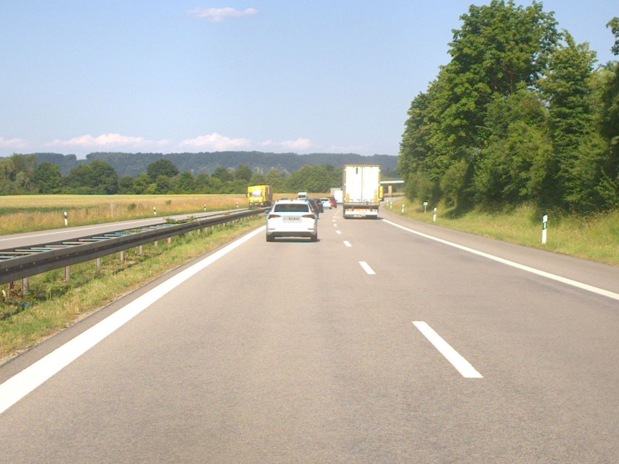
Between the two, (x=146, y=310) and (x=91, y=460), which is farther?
(x=146, y=310)

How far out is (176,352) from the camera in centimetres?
1510

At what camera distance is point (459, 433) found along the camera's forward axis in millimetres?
10184

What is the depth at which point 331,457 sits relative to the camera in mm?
9100

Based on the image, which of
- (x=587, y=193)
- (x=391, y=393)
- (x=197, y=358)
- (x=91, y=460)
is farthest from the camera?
(x=587, y=193)

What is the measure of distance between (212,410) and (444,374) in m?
2.94

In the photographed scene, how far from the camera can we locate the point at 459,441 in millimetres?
9808

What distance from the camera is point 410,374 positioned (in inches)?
525

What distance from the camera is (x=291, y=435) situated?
32.6 feet

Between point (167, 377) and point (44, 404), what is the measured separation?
190cm

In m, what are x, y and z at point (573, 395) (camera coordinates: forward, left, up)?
(12.16, -2.07, -1.27)

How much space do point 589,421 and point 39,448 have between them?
3794 millimetres

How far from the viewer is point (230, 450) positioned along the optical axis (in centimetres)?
940

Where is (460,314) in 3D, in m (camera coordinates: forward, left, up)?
(20.10, -1.97, -1.06)

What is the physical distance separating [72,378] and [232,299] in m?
9.99

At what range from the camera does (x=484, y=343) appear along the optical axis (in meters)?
16.3

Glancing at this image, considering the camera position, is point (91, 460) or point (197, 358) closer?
point (91, 460)

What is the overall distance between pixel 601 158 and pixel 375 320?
46453 millimetres

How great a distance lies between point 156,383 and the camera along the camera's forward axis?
12614 millimetres

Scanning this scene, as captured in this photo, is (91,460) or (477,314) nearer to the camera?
(91,460)

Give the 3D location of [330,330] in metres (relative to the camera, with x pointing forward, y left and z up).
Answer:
(17.88, -0.24, -1.13)

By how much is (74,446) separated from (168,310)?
36.0 ft

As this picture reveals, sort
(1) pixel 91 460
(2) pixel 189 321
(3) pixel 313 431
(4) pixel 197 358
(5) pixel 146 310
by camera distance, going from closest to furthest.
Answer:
(1) pixel 91 460
(3) pixel 313 431
(4) pixel 197 358
(2) pixel 189 321
(5) pixel 146 310
